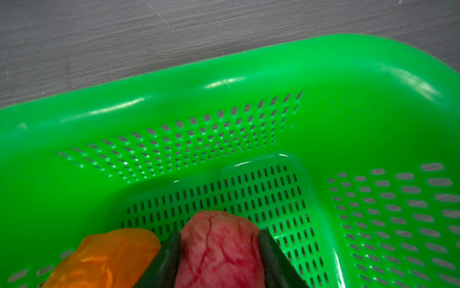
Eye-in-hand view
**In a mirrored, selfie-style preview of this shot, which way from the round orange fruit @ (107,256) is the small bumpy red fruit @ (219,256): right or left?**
left

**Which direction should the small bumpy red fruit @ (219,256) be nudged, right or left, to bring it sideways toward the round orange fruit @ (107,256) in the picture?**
left

